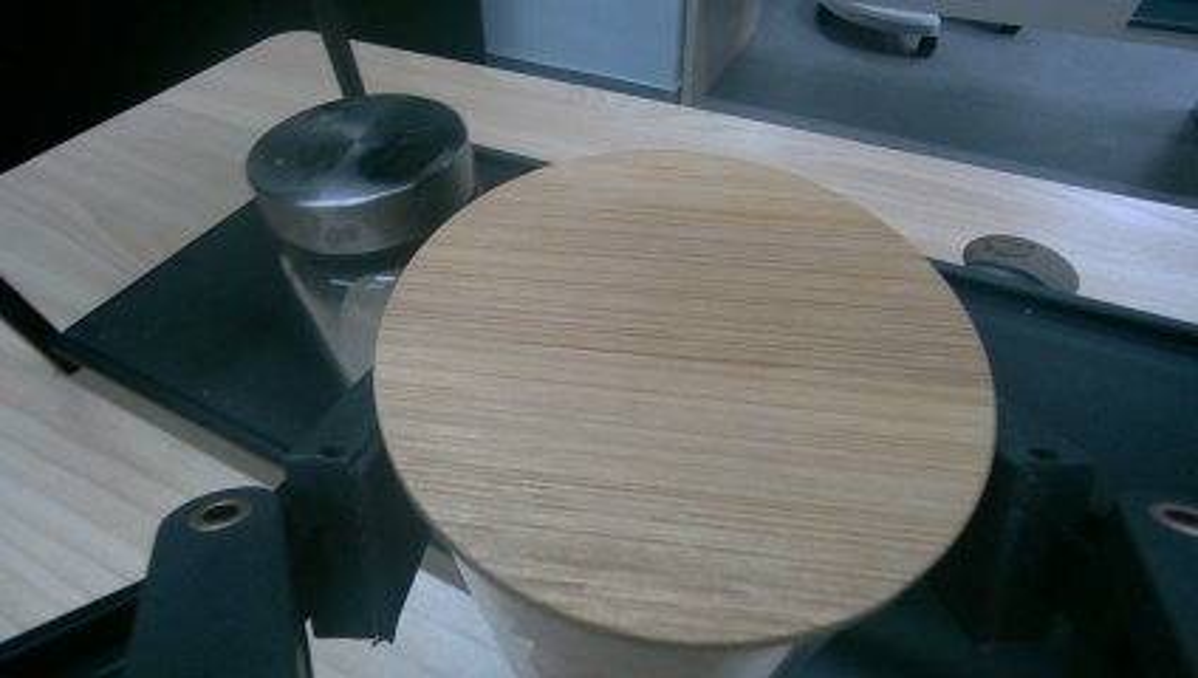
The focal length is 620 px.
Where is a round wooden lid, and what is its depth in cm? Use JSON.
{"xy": [679, 388], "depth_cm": 6.7}
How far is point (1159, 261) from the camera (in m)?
0.274
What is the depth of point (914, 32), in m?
1.693
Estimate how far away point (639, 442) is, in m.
0.063
